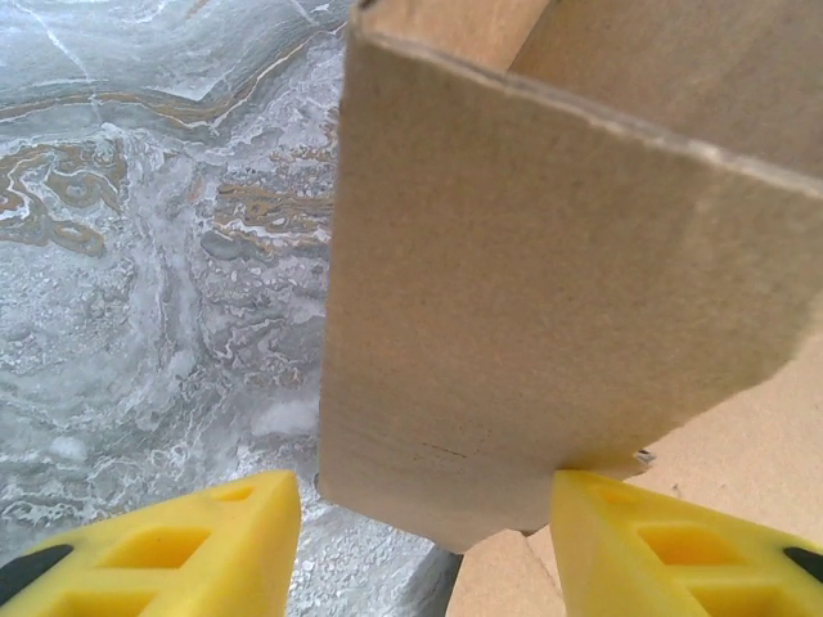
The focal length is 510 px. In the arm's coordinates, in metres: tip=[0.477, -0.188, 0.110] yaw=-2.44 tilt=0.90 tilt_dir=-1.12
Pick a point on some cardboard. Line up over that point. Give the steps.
Cardboard: at (563, 275)
Spot straight below the gripper: (348, 514)
Gap right in the image ~ 0.001 m
Gap up in the image ~ 0.021 m
Image right, in the arm's axes = (cos(yaw), sin(yaw)) = (cos(-2.44), sin(-2.44)) = (-0.764, -0.645)
Image up, in the arm's axes = (-sin(yaw), cos(yaw)) = (0.645, -0.764)
Move = gap right * image right + gap up * image up = 0.001 * (-0.764, -0.645) + 0.021 * (0.645, -0.764) = (0.013, -0.017) m
New position = tip + move = (0.477, -0.188) + (0.013, -0.017) = (0.490, -0.205) m
Length of the move = sqrt(0.013**2 + (-0.017)**2) = 0.021 m
Lined up already (within 0.02 m)? 0.021 >= 0.02, so no
